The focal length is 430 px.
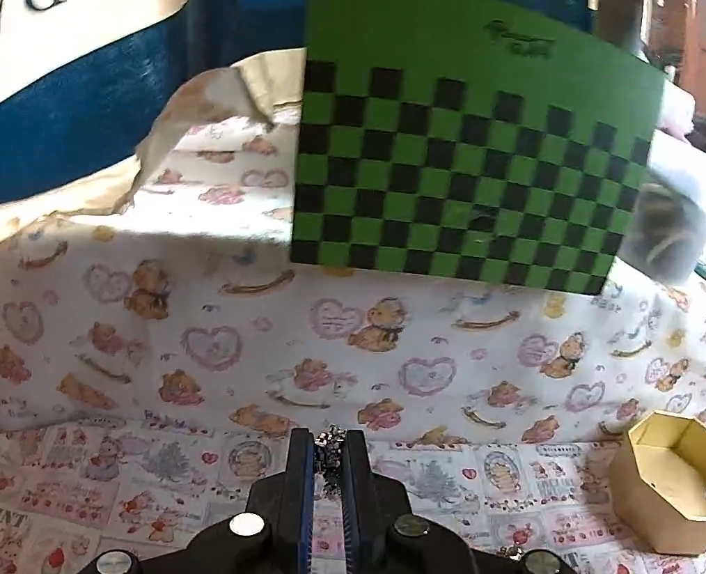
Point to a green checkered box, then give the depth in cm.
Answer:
[470,172], 17.7 cm

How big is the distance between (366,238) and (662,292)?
0.220 metres

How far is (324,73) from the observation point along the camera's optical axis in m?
0.153

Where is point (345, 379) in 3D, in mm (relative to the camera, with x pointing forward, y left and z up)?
(256, 4, -56)

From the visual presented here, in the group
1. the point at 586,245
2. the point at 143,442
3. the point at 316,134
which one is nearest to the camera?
the point at 316,134

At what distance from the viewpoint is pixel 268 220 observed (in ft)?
0.774

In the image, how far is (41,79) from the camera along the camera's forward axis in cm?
14.7

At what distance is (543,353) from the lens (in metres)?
0.257

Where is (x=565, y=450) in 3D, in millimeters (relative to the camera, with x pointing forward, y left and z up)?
(290, -170, -123)

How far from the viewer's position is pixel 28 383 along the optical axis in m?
0.235

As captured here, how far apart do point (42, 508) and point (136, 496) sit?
6.7 cm

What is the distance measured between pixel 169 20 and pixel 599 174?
0.748 ft

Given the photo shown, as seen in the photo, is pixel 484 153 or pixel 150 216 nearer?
pixel 484 153

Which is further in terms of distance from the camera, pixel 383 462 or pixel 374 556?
pixel 383 462

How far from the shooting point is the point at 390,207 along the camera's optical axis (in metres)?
0.184

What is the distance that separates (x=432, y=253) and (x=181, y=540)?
0.200 metres

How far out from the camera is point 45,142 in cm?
16.4

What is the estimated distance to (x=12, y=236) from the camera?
19.5 cm
